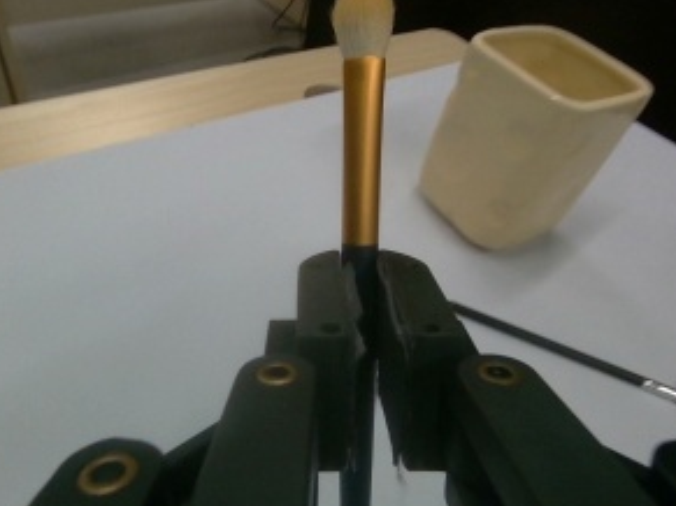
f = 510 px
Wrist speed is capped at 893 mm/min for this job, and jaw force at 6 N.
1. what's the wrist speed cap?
893 mm/min
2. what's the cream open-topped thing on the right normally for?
It's normally used to hold a drink or small items.
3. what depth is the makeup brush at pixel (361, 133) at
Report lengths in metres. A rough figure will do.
0.08 m
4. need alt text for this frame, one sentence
A black gripper holds a brush with a gold ferrule over a white surface, with a cream cup and a thin dark stick nearby.
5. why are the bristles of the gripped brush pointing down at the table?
They aren't, they point up.
